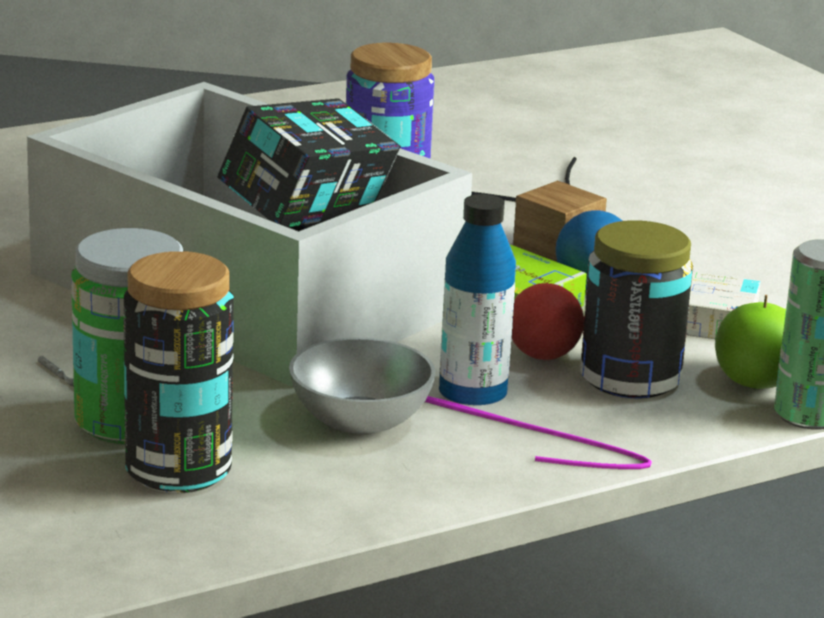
pixel x=554, y=240 vs the jar at x=178, y=372 closest	The jar at x=178, y=372.
far object pixel x=47, y=92 vs the bowl at x=361, y=380	Pixel x=47, y=92.
camera depth of the box at x=307, y=160	171 centimetres.
pixel x=737, y=376 depth (from camera)	171 centimetres.
pixel x=626, y=572 range from camera	282 centimetres.
distance from camera to pixel x=732, y=336	170 centimetres.
